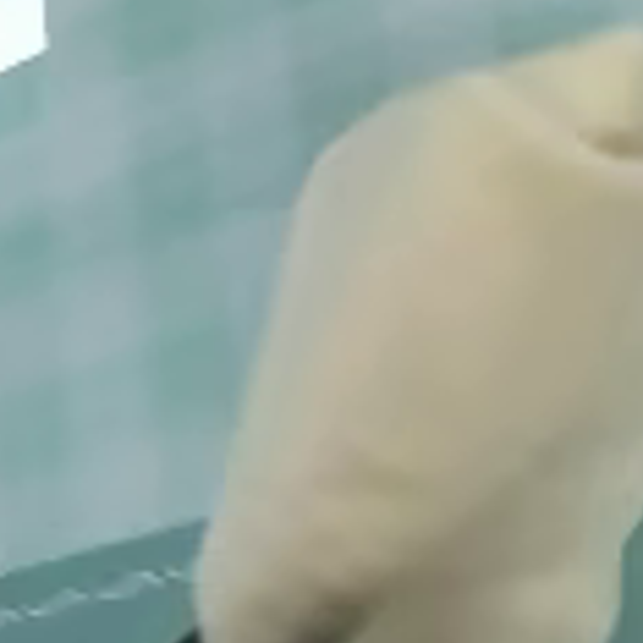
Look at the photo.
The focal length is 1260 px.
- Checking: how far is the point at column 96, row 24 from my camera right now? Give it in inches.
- Approx. 21.2 in.
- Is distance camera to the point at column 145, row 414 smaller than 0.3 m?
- No.
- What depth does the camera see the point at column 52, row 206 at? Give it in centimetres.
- Approx. 52.7 cm.
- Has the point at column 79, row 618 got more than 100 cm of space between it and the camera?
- No.
